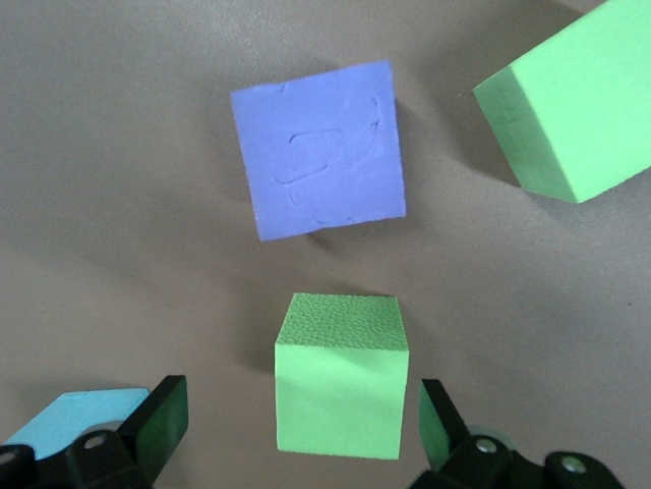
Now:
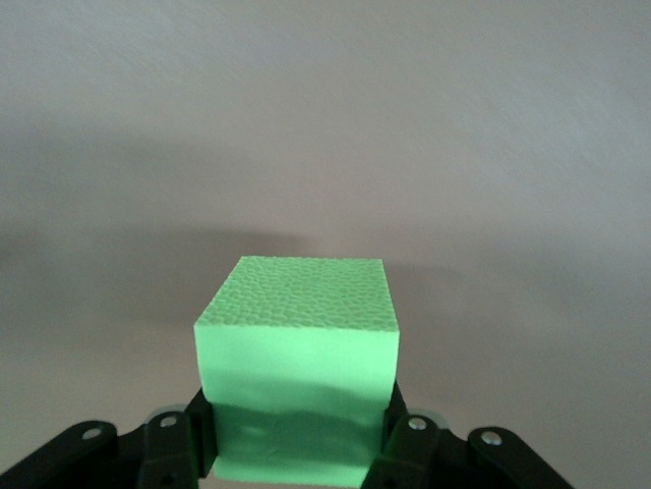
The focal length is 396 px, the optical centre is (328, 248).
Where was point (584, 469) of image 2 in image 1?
out of view
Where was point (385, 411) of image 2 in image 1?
on the gripper
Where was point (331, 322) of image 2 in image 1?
moved
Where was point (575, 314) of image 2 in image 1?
out of view
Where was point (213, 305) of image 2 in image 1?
moved
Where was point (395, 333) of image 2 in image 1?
moved
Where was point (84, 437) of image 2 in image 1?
on the gripper
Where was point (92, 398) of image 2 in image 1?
out of view
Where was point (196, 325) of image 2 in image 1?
moved
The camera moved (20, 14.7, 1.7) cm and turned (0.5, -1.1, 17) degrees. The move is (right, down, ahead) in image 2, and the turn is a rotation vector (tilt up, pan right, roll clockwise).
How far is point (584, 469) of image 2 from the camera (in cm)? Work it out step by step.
Same point in image 1: out of view, so can't triangulate
Estimated depth ~ 29.4 cm
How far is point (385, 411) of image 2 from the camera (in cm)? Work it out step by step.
Same point in image 1: it moves with the camera, so can't triangulate
Estimated depth ~ 12.2 cm
